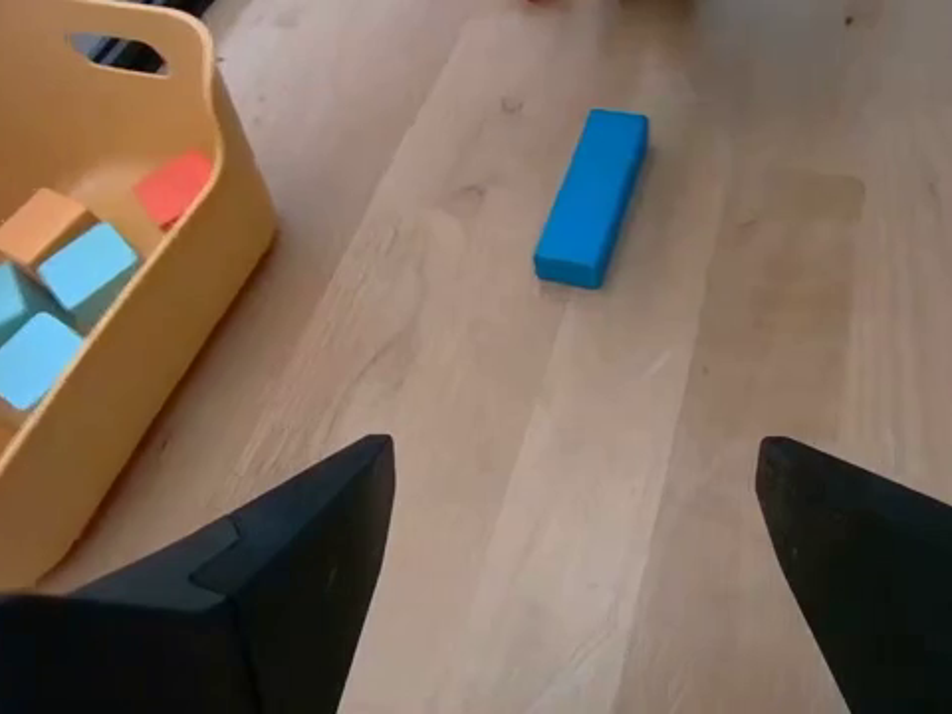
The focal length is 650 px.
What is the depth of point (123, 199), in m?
0.286
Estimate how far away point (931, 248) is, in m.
0.222
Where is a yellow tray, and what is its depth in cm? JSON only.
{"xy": [10, 119], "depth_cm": 26.7}
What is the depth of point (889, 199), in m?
0.234
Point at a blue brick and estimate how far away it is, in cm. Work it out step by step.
Pixel: (584, 221)
Edges: (562, 187), (625, 209)
Apparent size = √((625 − 562)² + (209 − 187)²) = 67 px
Actual size ≈ 2.5 cm
Depth = focal length × actual size / apparent size = 650 × 2.5 / 67 = 24.3 cm
